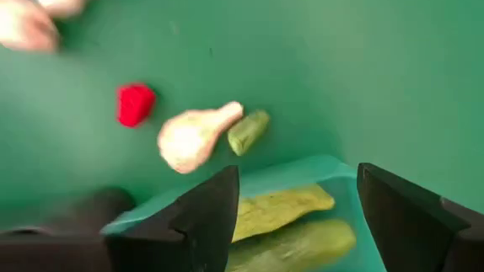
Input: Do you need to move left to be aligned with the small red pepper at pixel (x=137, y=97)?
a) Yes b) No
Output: a) Yes
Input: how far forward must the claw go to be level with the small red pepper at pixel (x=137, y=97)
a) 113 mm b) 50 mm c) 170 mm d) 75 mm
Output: a) 113 mm
